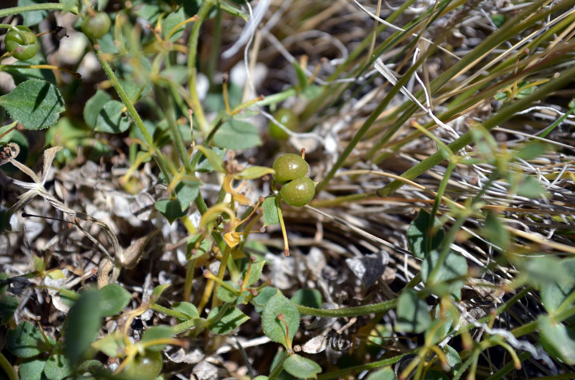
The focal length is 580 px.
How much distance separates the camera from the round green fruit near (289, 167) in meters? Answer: 0.101
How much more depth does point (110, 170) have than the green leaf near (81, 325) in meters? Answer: 0.060
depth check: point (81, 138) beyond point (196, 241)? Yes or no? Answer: Yes
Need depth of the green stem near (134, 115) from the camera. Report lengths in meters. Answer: 0.106
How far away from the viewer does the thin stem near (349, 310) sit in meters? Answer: 0.103
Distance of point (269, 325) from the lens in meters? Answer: 0.104
